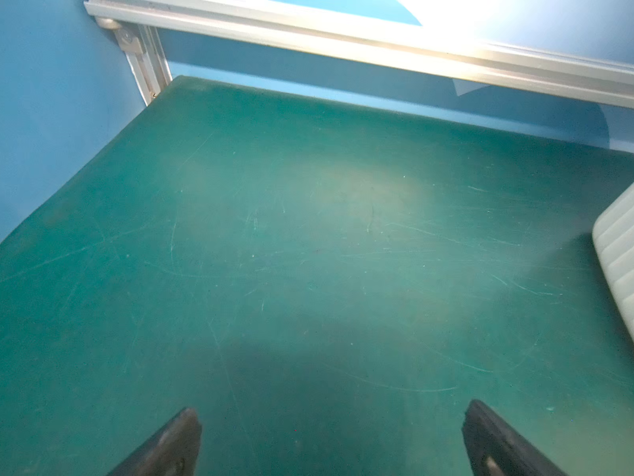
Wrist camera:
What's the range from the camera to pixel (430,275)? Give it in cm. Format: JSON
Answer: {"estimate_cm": 20.9}
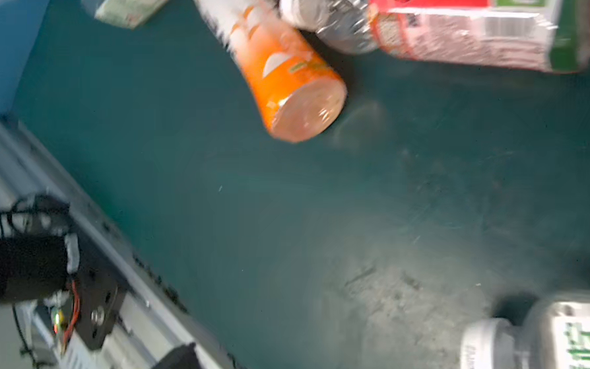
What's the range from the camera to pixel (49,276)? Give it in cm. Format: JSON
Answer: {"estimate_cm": 50.0}
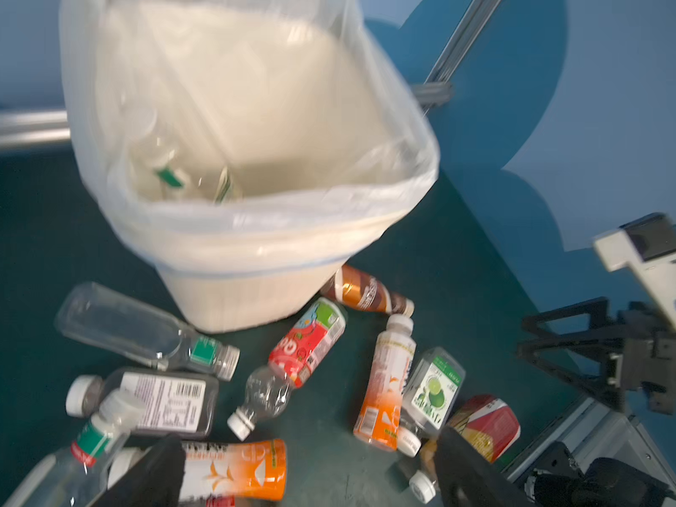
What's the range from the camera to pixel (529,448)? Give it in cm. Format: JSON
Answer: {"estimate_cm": 49.6}
